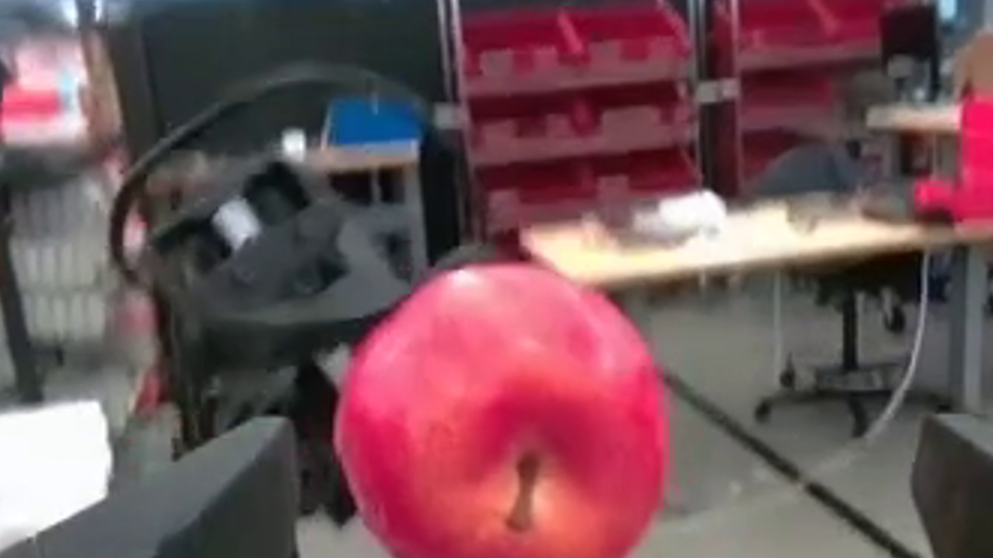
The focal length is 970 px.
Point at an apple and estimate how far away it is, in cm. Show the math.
Position in the image: (502, 397)
Edges: (337, 435), (667, 435)
Apparent size = 667 - 337 = 330 px
True size ≈ 7.7 cm
Distance from the camera = focal length * true size / apparent size = 970 * 7.7 / 330 = 22.6 cm
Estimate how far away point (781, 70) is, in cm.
476.6
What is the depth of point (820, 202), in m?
3.280
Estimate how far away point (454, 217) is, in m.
4.560
